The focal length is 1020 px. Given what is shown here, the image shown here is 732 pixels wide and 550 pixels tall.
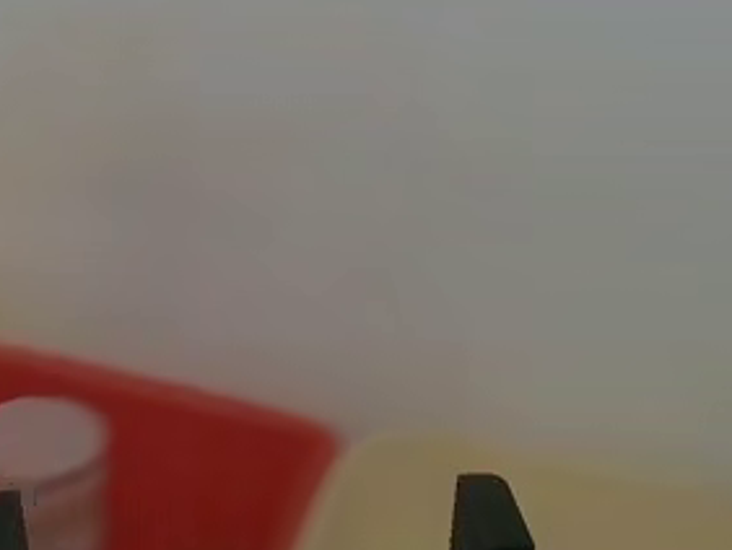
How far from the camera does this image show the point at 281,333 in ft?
1.60

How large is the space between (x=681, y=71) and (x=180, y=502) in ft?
0.85

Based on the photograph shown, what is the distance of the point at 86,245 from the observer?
491 mm

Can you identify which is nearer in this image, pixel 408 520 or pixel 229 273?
pixel 408 520

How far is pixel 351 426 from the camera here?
501 mm

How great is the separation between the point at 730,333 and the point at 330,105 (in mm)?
185

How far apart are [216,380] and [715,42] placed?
26.7cm

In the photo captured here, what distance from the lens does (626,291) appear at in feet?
1.43

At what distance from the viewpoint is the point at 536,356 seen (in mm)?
459

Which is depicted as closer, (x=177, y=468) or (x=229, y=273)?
(x=177, y=468)

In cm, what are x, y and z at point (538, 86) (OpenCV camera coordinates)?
(6.5, -7.2, 41.0)

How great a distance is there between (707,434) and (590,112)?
5.88 inches

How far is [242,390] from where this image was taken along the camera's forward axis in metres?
0.51

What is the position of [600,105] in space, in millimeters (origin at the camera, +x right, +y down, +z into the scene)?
(88, -64, 408)

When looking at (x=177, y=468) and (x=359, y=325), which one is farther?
(x=359, y=325)

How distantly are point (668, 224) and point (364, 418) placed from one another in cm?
16.6

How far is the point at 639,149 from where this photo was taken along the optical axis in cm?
41.2

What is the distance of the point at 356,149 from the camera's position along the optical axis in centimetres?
43.9

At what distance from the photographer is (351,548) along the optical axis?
40.4 cm

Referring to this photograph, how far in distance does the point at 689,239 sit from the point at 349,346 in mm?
153

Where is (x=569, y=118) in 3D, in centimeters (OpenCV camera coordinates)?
(7.7, -6.0, 41.2)
